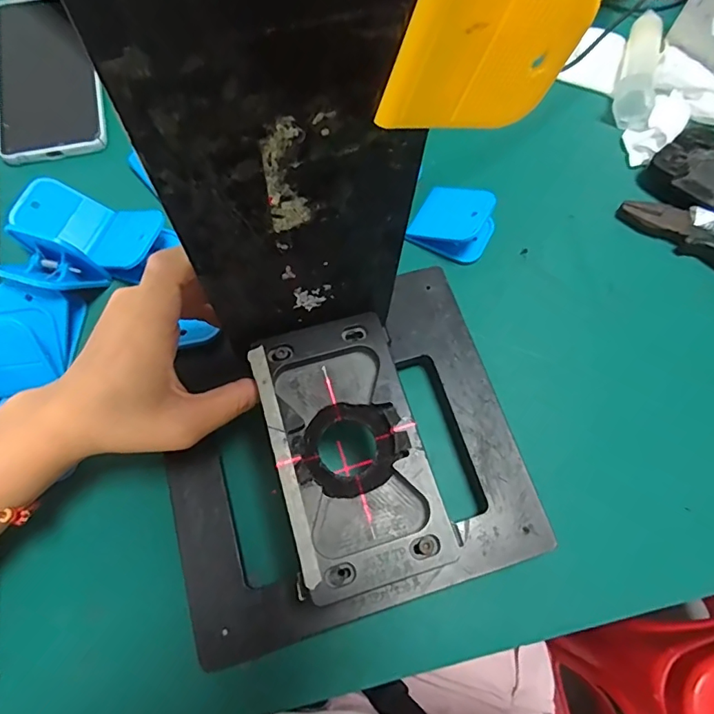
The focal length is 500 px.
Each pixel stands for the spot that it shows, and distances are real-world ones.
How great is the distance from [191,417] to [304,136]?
0.150 metres

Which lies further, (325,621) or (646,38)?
(646,38)

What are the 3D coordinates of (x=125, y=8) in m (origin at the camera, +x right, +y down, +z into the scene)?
(-0.049, -0.074, 0.105)

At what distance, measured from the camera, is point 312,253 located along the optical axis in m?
0.210

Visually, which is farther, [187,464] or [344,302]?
[187,464]

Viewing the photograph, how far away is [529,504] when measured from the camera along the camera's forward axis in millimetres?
284

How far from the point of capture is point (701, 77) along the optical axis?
41.2 centimetres

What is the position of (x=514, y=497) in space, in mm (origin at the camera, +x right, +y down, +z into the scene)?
(90, 80, 286)

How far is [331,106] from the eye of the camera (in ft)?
0.471

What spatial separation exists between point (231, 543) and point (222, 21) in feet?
0.796

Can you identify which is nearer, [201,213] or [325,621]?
[201,213]

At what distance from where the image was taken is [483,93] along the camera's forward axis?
0.151m

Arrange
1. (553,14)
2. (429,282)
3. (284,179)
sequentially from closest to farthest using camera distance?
1. (553,14)
2. (284,179)
3. (429,282)

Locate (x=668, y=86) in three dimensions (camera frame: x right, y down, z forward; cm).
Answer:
(25.8, -22.4, 41.3)

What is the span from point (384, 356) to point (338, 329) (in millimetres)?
29

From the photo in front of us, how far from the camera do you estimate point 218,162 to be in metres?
0.150

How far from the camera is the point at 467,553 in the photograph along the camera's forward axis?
273 millimetres

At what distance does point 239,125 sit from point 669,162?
1.192 ft

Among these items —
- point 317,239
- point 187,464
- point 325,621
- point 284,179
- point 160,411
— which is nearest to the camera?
point 284,179

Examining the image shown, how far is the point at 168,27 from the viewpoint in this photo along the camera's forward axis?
111mm

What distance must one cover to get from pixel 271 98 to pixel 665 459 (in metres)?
0.319

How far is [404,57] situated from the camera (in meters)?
0.134

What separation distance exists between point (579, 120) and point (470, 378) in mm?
257
